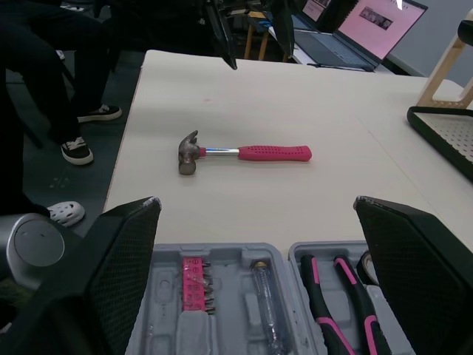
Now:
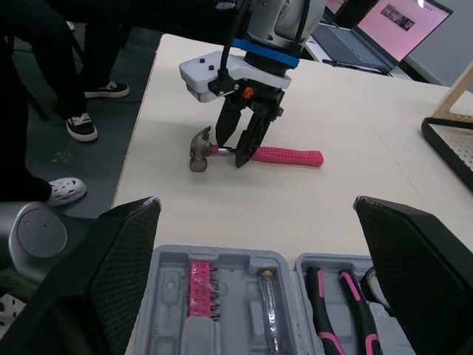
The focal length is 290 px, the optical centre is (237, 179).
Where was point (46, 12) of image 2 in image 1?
[34, 43]
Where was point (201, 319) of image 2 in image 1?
[195, 313]
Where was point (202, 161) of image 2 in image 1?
[191, 164]
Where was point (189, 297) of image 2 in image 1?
[183, 293]
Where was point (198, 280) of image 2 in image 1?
[191, 276]
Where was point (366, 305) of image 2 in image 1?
[363, 288]
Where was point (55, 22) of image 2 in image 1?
[43, 49]
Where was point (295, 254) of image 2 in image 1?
[288, 244]
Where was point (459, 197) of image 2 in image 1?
[450, 179]
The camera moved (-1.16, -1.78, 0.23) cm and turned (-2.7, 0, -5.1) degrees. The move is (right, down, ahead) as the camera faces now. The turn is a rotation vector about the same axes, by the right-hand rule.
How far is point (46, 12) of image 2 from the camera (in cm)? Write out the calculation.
Same point in image 1: (34, 43)
Lens distortion: small
With the camera's turn undone = (34, 43) rotated by (2.7, 0, 5.1) degrees = (43, 8)
Disparity in y = 8 - 12 = -4 px, too small to triangulate
Estimated depth: about 94.0 cm
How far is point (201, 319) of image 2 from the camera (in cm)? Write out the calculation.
Same point in image 1: (195, 313)
Lens distortion: small
With the camera's turn undone = (195, 313) rotated by (2.7, 0, 5.1) degrees = (185, 293)
Disparity in y = 293 - 319 = -26 px
Pixels from centre = 293 - 179 = 114 px
Depth = (focal length * move down - pixels from centre * move ahead) / disparity = (290 * (-1.78) - 114 * 0.23) / (-26) = (-516.2 - 26.22) / (-26) = -542.42 / (-26) = 20.9 cm
